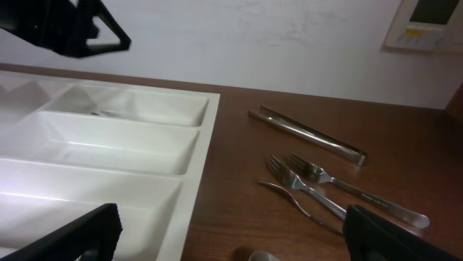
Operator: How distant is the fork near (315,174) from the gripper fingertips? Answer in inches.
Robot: 10.9 inches
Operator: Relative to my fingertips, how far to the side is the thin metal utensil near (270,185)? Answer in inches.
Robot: 2.2 inches right
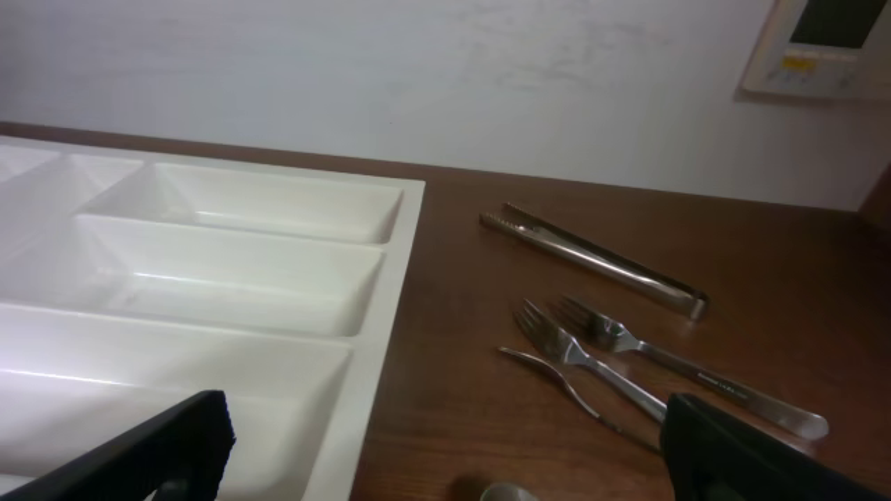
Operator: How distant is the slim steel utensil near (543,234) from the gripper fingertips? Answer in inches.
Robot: 15.3 inches
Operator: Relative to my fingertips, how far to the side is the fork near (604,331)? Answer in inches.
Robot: 4.8 inches right
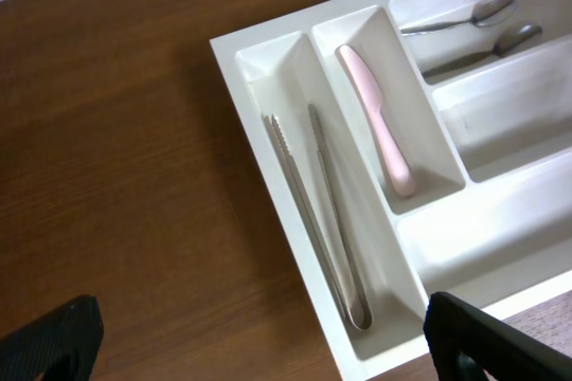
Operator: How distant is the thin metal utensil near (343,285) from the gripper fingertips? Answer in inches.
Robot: 10.5 inches
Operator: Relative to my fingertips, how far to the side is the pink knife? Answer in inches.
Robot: 4.1 inches right
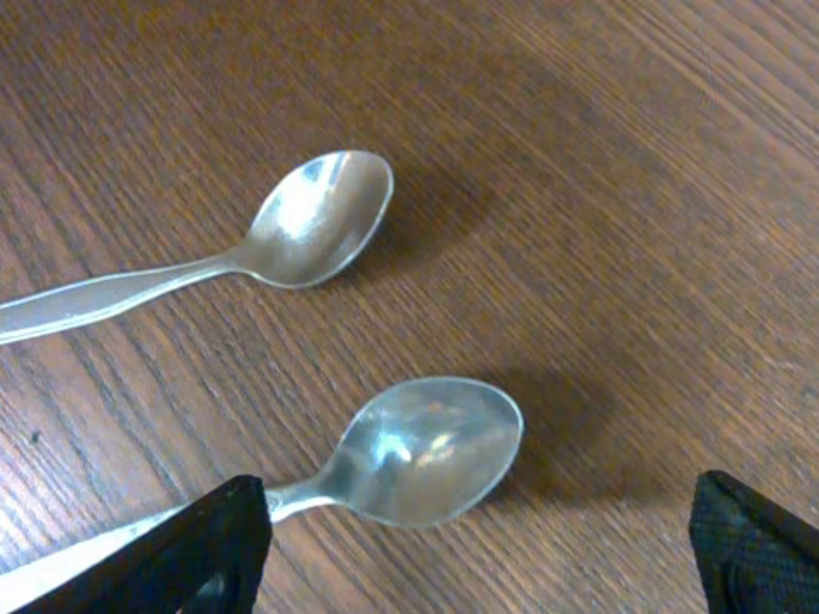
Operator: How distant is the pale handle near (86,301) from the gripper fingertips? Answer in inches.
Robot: 4.0 inches
